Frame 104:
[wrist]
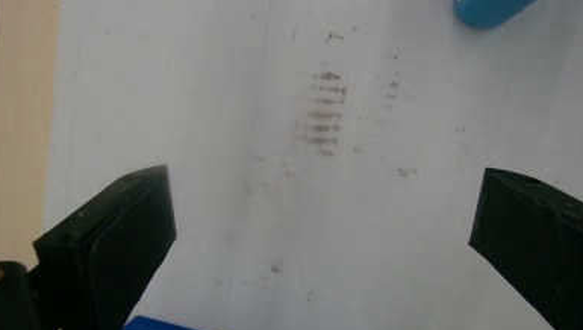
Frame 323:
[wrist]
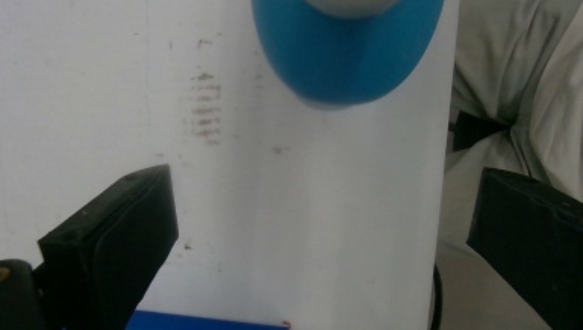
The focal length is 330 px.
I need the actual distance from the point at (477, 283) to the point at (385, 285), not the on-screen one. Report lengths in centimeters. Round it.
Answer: Close to 75 cm.
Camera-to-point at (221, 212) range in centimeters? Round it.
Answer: I'd say 34 cm.
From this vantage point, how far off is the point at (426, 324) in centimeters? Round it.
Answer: It's roughly 33 cm from the lens.
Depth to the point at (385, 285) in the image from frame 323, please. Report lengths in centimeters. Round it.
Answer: That's 33 cm.
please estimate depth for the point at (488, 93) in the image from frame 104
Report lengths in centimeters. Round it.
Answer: Roughly 27 cm from the viewpoint.
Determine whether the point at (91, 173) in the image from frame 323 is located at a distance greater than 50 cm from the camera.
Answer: no
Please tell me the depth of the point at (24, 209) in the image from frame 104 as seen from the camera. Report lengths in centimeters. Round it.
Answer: Around 35 cm.
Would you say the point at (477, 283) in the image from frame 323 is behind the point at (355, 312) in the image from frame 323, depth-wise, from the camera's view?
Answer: yes
